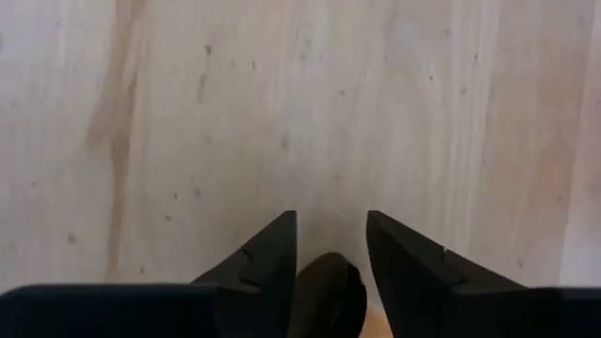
Does the gap between the lens and the surface at (464, 107) exceed 10 cm?
Answer: yes
Does the gap between the lens and the surface at (165, 173) exceed 20 cm?
Answer: no
Does the gap between the lens and the surface at (529, 273) exceed 10 cm?
Answer: yes
Does the gap between the lens and the surface at (499, 82) exceed 30 cm?
Answer: no
Does the gap between the lens and the surface at (447, 222) exceed 29 cm?
Answer: no
Does the gap between the lens and the surface at (427, 314) exceed 3 cm?
Answer: yes
Estimate the distance between the camera and the surface at (41, 125).
Answer: approximately 11.4 cm
Between the surface at (529, 273) and the surface at (499, 82), what's the distance?
Answer: approximately 9.4 cm
